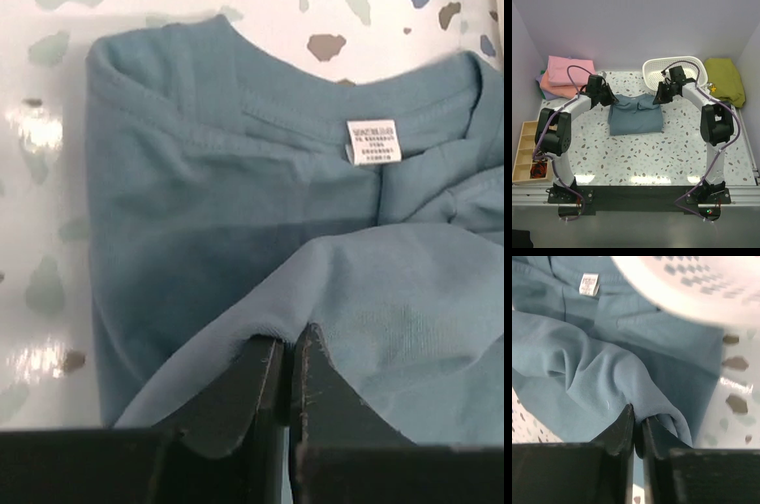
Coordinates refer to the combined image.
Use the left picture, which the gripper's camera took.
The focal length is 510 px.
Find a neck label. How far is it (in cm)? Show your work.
Location: (373, 142)
Edge pixels: (371, 120), (374, 164)
Span in pixels = sqrt((374 - 371)^2 + (164 - 120)^2) = 44 px
Actual span: about 2.1 cm
Distance from the camera = focal length * actual span / span in pixels = 510 * 2.1 / 44 = 24.3 cm
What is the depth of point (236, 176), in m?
0.207
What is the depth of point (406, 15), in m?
0.251
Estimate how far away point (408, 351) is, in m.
0.187
